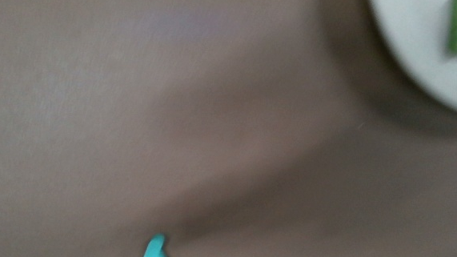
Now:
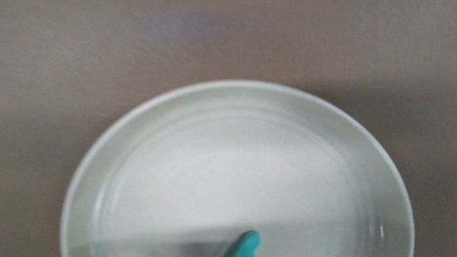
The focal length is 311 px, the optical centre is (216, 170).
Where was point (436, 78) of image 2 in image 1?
out of view
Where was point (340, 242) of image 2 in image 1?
out of view
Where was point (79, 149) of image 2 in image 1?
out of view
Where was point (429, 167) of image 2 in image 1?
out of view
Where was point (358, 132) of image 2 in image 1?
out of view
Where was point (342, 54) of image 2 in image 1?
out of view
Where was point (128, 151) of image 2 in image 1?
out of view
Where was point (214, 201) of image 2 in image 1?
out of view
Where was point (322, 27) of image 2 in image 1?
out of view
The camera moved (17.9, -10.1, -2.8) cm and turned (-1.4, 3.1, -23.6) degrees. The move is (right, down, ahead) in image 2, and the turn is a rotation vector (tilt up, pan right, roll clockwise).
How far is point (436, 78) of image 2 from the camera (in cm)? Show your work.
Same point in image 1: out of view, so can't triangulate
Depth by eye ≈ 16.7 cm
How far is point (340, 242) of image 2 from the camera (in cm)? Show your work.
Same point in image 1: out of view, so can't triangulate
Depth by eye ≈ 19.0 cm
